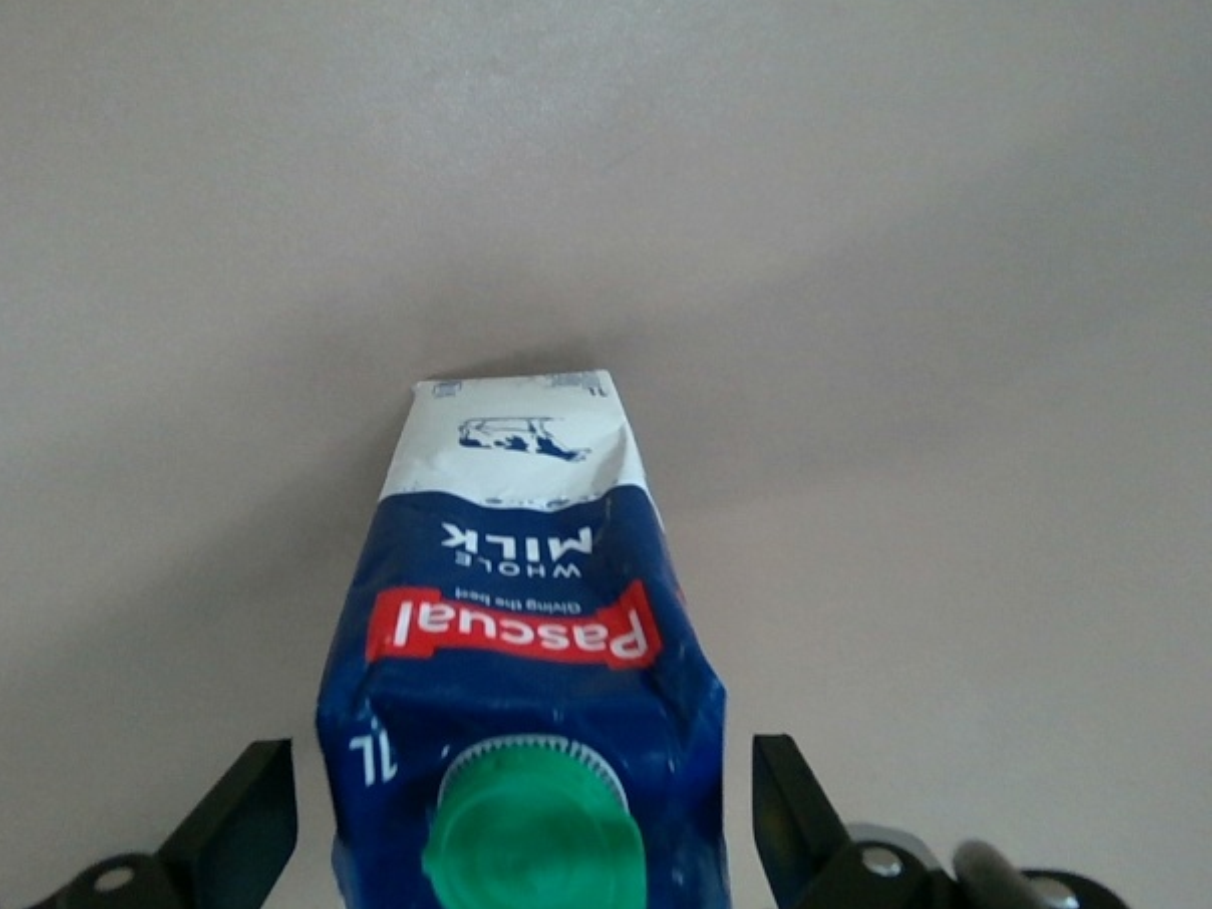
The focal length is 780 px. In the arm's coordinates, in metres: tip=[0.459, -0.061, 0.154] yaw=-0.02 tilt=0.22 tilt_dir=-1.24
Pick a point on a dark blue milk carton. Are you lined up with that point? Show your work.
Dark blue milk carton: pixel (522, 709)
Going straight down, the gripper lands at: (523, 749)
Offset right in the image ~ 0.000 m
Offset up in the image ~ 0.027 m
Image right, in the arm's axes = (cos(yaw), sin(yaw)) = (cos(-0.02), sin(-0.02)) = (1.000, -0.020)
Image up, in the arm's axes = (-sin(yaw), cos(yaw)) = (0.020, 1.000)
Move = offset right * image right + offset up * image up = 0.000 * (1.000, -0.020) + 0.027 * (0.020, 1.000) = (0.001, 0.027) m
Goal = tip + move = (0.459, -0.061) + (0.001, 0.027) = (0.460, -0.034) m
Length of the move = sqrt(0.001**2 + 0.027**2) = 0.027 m
Lined up (within 0.02 m)? 0.027 >= 0.02, so no
